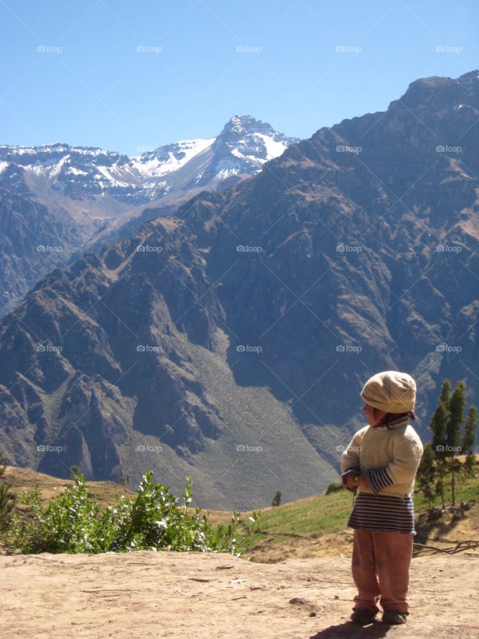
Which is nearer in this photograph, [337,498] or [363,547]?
[363,547]

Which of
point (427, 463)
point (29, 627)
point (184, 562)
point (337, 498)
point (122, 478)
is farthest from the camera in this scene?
point (122, 478)

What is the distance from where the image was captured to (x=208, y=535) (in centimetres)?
1052

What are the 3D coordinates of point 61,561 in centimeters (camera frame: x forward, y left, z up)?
(854, 234, -317)

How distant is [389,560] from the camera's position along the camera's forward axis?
6250mm

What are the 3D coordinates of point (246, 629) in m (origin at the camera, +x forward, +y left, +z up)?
(5.95, -0.07, -2.82)

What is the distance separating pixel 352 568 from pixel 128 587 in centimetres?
256

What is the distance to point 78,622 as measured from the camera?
633 centimetres

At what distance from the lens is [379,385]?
6.39m

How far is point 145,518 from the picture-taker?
1018 centimetres

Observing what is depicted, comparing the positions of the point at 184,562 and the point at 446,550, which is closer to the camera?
the point at 184,562

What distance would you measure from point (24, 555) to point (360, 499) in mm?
5165

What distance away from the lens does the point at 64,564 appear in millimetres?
8391

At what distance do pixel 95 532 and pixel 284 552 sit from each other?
26.6 metres

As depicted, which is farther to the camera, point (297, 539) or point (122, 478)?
point (122, 478)

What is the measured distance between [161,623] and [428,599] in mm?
2930

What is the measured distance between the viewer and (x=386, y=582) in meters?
6.25

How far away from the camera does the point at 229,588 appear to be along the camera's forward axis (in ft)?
24.0

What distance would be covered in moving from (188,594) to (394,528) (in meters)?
2.42

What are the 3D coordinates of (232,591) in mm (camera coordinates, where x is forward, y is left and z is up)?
(7188, 74, -3000)

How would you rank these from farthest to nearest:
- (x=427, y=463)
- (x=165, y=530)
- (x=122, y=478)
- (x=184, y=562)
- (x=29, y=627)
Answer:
(x=122, y=478)
(x=427, y=463)
(x=165, y=530)
(x=184, y=562)
(x=29, y=627)

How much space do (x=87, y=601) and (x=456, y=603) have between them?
3.91 meters

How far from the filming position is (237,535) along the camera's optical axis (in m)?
11.9
